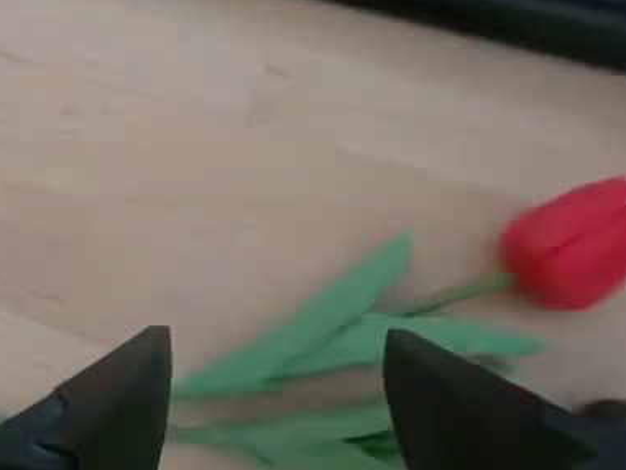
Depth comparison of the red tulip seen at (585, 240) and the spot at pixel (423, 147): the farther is the spot at pixel (423, 147).
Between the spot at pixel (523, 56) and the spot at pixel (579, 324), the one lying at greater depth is the spot at pixel (523, 56).
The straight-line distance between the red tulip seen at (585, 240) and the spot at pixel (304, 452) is four inches.
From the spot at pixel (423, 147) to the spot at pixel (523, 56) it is two inches.
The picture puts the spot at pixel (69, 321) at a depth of seven inches.
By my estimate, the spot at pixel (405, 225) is eight inches from the camera.
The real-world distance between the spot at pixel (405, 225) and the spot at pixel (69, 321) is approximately five inches.
